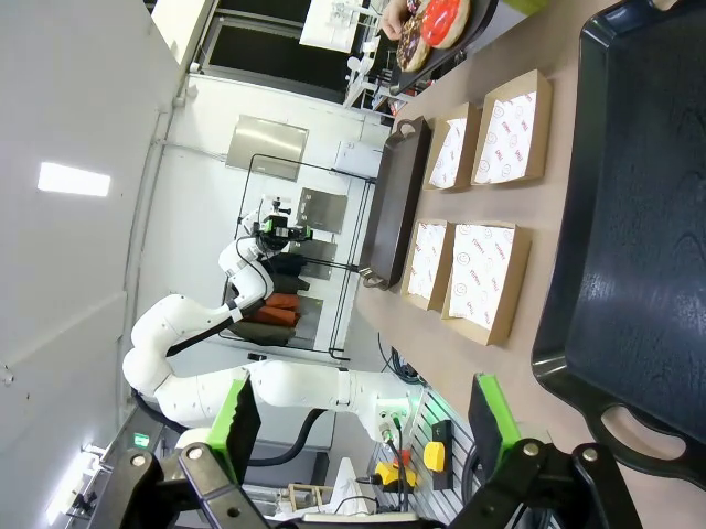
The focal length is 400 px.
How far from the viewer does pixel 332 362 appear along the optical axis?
4473 millimetres

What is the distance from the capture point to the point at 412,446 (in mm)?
903

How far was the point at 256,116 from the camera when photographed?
4.128 metres

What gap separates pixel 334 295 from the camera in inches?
175.55

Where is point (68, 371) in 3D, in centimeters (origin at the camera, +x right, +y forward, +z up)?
(-235.2, 263.8, -80.8)

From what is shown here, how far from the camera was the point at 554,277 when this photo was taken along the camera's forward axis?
0.345 metres

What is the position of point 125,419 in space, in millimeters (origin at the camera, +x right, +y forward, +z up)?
(-2721, 3996, -1729)

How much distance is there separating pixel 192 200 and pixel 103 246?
4.119 ft

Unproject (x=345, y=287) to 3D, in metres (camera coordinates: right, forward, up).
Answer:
(-0.094, 4.472, -0.147)

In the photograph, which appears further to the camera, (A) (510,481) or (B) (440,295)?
(B) (440,295)

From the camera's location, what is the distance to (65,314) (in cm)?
251.0

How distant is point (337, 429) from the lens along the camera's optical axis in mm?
4326

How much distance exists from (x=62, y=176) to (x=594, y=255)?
2.895 meters

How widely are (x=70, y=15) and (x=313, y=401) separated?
2491mm

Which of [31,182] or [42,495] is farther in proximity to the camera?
[42,495]

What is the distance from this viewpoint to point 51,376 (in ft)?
7.689

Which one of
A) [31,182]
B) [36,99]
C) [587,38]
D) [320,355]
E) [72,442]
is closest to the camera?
[587,38]

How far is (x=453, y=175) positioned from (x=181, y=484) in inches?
24.17

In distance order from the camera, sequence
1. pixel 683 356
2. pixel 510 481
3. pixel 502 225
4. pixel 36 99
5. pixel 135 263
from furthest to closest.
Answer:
pixel 135 263, pixel 36 99, pixel 502 225, pixel 683 356, pixel 510 481

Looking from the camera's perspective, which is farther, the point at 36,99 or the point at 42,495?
the point at 42,495

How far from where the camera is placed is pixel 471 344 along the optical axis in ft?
1.721

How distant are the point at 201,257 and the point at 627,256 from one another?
4281 mm

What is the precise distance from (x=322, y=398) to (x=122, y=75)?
3008 millimetres
